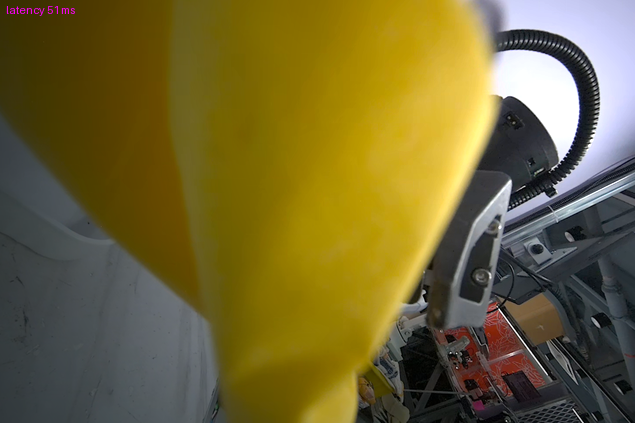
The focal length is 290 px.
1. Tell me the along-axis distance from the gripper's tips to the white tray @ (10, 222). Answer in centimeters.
20.0 centimetres
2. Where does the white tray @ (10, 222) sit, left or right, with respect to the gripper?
Left
